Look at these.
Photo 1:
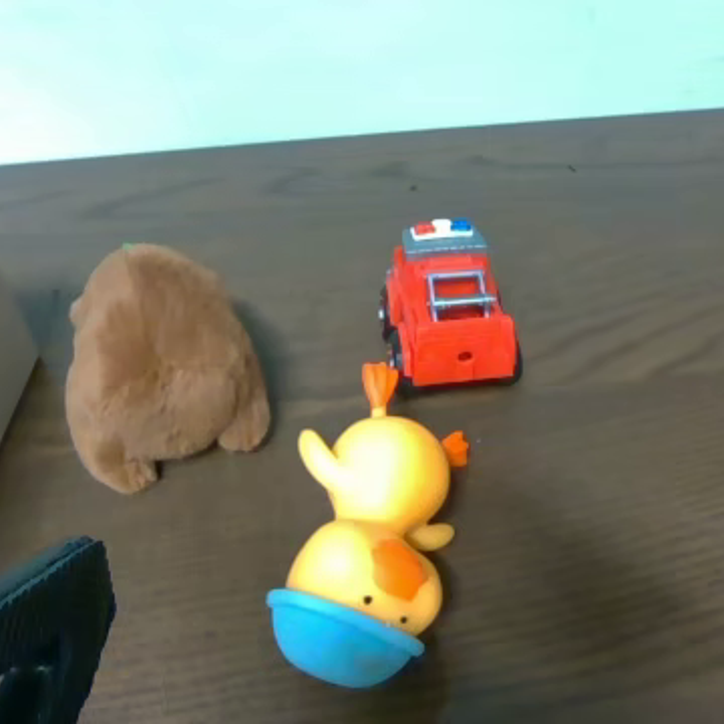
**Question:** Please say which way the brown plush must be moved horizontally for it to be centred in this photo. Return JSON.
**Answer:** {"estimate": "right"}

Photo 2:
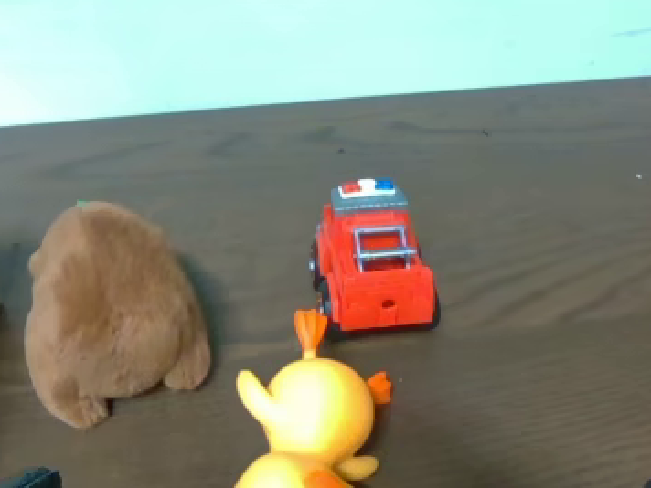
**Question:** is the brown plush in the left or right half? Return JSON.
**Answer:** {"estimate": "left"}

